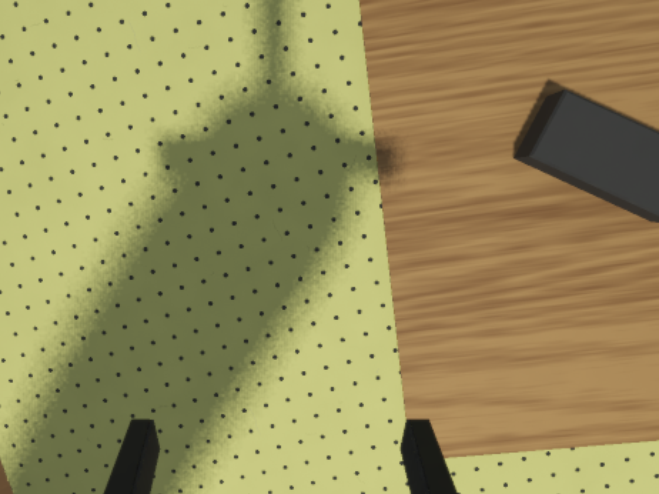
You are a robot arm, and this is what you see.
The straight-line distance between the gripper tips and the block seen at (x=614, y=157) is 24 cm.
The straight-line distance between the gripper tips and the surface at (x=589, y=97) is 27 cm.
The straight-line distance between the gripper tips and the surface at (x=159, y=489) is 26 cm.
